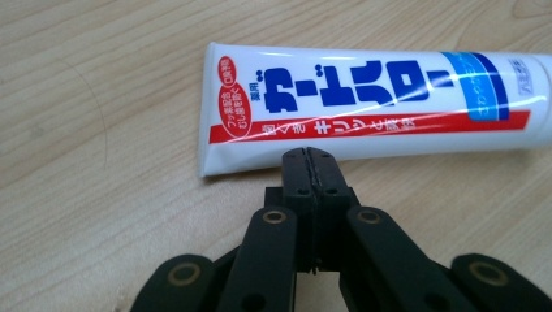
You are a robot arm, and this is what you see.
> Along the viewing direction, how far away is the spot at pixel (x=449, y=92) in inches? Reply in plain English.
Estimated at 4in.
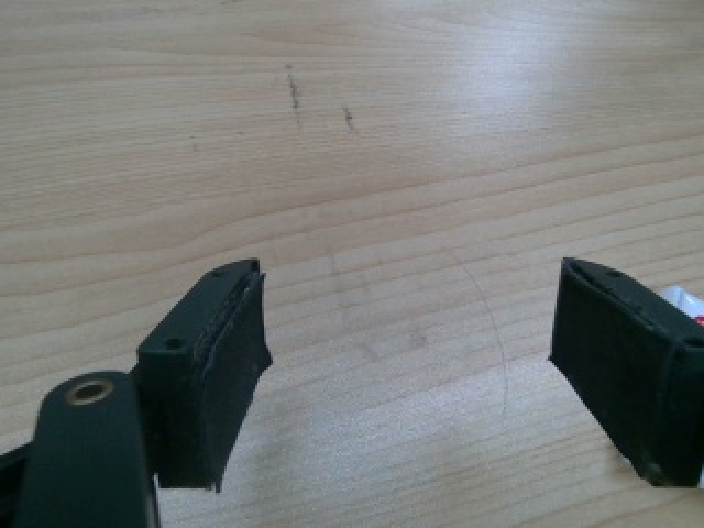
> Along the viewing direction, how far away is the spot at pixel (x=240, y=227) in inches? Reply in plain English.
Estimated at 7in.
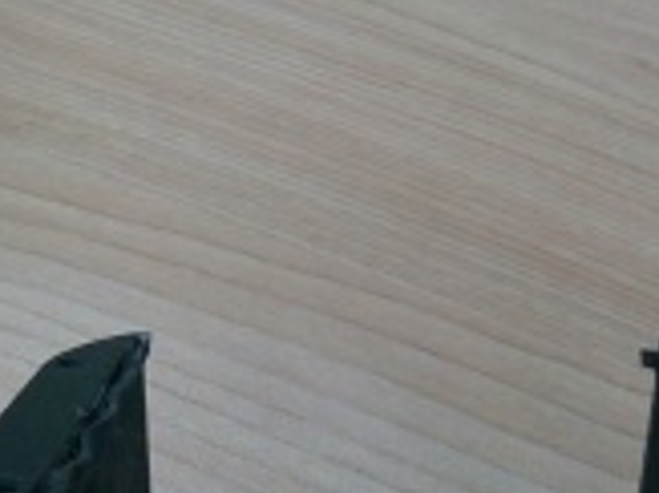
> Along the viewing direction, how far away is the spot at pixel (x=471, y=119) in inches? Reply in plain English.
Estimated at 8in.
